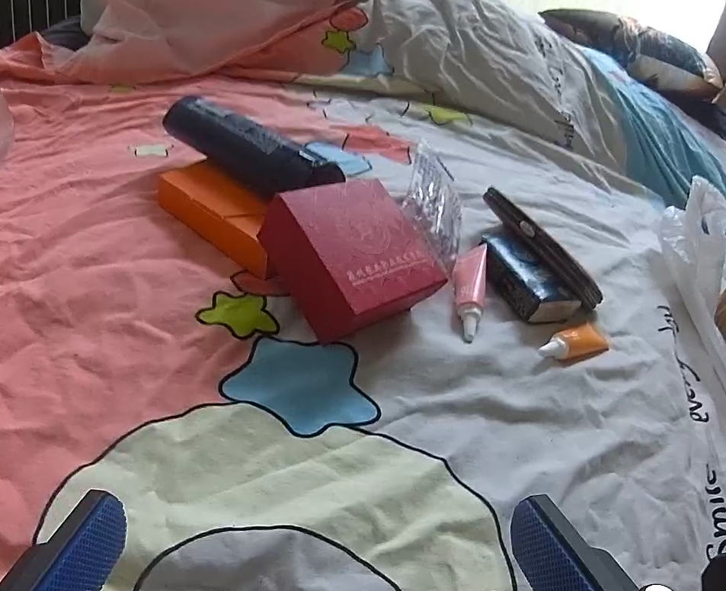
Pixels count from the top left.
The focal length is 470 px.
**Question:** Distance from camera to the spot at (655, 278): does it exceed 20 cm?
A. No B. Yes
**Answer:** B.

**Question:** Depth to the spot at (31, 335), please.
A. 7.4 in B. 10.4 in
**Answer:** A.

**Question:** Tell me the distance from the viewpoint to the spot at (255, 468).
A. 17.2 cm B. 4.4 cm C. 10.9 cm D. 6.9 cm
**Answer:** A.

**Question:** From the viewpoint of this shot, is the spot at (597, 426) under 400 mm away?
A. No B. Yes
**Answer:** B.

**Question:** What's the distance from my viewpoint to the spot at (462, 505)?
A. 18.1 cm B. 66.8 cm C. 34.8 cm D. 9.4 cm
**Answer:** A.

